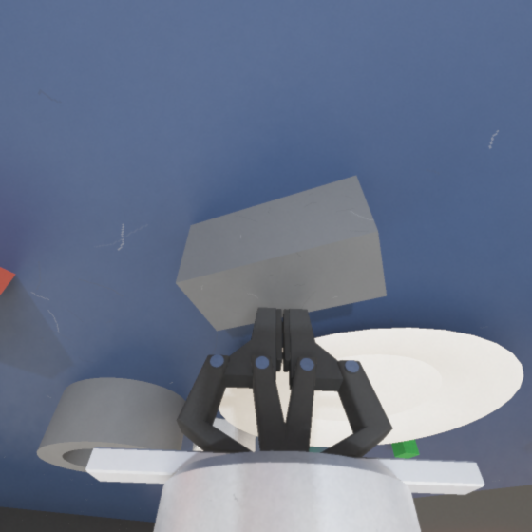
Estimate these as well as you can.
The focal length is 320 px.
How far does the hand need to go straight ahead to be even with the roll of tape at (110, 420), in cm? 0.9 centimeters
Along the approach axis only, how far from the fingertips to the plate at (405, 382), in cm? 4.4 centimeters
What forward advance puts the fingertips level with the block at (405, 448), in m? 0.038 meters
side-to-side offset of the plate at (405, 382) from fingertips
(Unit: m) right: 0.107 meters
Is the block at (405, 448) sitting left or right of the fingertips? right
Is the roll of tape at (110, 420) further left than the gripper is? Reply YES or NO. YES
